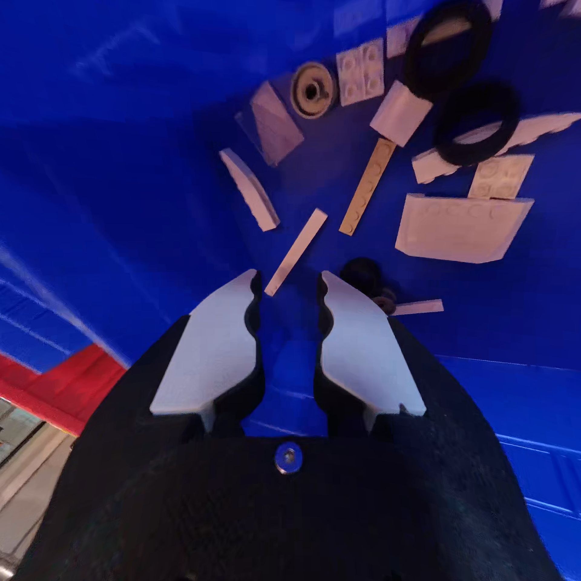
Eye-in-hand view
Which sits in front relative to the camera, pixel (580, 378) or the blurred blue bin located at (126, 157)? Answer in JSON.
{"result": "blurred blue bin located at (126, 157)"}
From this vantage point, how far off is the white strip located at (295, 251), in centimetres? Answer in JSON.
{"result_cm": 15.5}
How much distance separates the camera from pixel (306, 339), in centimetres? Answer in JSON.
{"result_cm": 22.1}
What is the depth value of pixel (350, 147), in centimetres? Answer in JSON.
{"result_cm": 11.4}
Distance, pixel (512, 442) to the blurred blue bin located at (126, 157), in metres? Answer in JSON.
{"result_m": 0.241}
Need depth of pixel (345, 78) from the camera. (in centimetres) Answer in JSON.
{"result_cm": 9.5}
